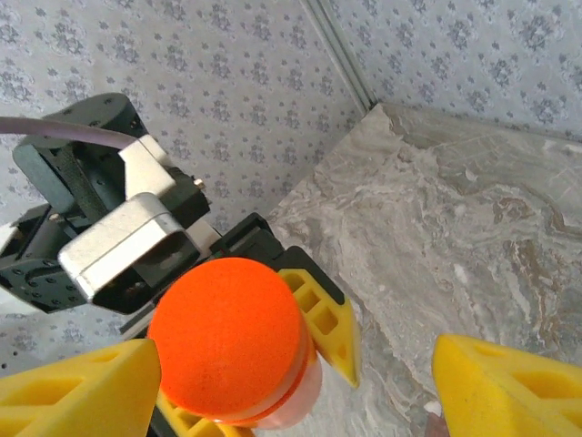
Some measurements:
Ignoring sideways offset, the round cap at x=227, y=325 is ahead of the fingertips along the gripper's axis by 17mm.
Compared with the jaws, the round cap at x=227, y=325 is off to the left.
